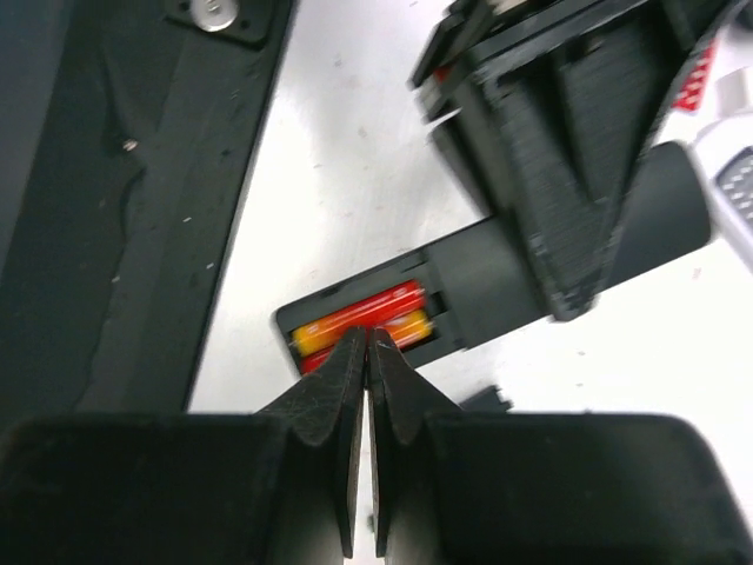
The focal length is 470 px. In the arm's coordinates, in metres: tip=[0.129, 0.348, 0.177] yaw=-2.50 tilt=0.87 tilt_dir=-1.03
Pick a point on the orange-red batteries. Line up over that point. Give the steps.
Orange-red batteries: at (359, 308)
Where the gripper would land: (338, 307)
Offset right in the picture ≈ -0.003 m
Offset up in the picture ≈ 0.010 m
Picture right, in the arm's axes = (cos(yaw), sin(yaw)) = (cos(-2.50), sin(-2.50)) = (-0.801, -0.598)
Picture up, in the arm's axes = (-sin(yaw), cos(yaw)) = (0.598, -0.801)
Move = offset right * picture right + offset up * picture up = -0.003 * (-0.801, -0.598) + 0.010 * (0.598, -0.801) = (0.008, -0.006) m
Target = tip + move = (0.129, 0.348) + (0.008, -0.006) = (0.137, 0.342) m
Length of the move = sqrt(0.008^2 + (-0.006)^2) = 0.010 m
Already lined up (within 0.02 m)? 0.010 < 0.02, so yes
